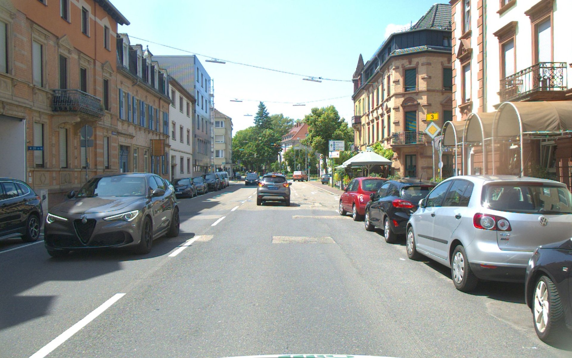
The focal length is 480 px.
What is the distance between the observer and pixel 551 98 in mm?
16040

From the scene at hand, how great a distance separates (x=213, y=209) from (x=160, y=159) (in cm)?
2057

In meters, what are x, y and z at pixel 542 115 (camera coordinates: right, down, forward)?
(7.33, -1.67, 14.03)

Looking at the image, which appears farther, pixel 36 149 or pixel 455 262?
pixel 36 149

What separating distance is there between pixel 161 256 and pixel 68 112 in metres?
15.1

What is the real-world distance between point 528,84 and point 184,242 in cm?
1465

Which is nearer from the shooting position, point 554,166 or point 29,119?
point 554,166

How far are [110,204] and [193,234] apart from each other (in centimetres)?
325

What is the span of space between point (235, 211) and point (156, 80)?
22.9 m

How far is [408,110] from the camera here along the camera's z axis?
1583 inches

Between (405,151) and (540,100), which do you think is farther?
(405,151)

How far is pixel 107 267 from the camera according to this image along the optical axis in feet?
27.5

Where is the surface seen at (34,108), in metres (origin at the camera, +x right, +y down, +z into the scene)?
(-10.56, -2.64, 19.82)

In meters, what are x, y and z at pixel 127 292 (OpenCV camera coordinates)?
(-2.14, 1.45, 6.32)

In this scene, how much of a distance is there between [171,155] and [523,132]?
3592 cm

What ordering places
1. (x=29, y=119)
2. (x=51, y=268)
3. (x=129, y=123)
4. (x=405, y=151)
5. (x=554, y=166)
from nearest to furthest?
(x=51, y=268), (x=554, y=166), (x=29, y=119), (x=129, y=123), (x=405, y=151)

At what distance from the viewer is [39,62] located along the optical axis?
20822mm

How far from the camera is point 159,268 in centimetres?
792

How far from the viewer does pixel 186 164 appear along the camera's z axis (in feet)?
173

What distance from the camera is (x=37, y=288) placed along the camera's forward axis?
677 centimetres

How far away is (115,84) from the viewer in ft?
98.0

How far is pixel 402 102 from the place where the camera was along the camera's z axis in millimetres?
40275

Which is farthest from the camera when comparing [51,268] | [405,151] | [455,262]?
[405,151]
